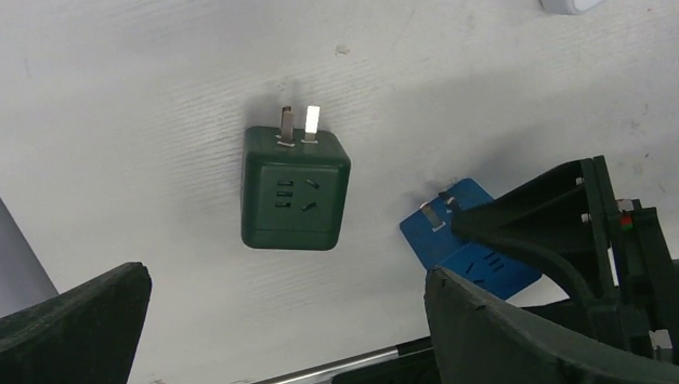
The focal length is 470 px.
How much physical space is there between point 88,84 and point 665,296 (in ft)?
1.01

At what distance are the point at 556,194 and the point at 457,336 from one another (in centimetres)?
17.5

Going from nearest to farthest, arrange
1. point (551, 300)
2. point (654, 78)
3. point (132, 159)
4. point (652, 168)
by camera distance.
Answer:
point (132, 159) → point (654, 78) → point (652, 168) → point (551, 300)

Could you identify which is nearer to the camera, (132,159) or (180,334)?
(132,159)

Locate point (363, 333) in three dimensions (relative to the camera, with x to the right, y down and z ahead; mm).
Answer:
(19, 116, 380)

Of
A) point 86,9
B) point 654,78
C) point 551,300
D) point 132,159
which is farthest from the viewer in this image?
point 551,300

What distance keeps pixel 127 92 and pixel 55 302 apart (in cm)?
19.6

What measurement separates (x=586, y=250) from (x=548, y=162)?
0.13 m

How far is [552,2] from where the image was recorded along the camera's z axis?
11.12 inches

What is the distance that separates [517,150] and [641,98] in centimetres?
9.0

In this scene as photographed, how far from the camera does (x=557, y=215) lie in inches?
9.88

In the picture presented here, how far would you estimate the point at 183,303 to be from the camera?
335 mm

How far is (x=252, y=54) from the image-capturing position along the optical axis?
274 millimetres

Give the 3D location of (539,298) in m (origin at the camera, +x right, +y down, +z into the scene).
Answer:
(0.167, 0.089, 0.400)

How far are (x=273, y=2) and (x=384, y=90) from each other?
8.5 cm

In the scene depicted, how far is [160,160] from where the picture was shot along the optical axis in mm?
288

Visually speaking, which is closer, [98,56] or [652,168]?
[98,56]

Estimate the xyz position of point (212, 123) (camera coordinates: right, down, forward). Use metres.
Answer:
(-0.078, -0.042, 0.286)

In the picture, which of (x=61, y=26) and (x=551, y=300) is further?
(x=551, y=300)

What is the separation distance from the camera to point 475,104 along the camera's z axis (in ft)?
1.03

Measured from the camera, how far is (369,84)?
296mm

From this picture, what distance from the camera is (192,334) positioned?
0.35 meters

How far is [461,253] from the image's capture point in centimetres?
28.6
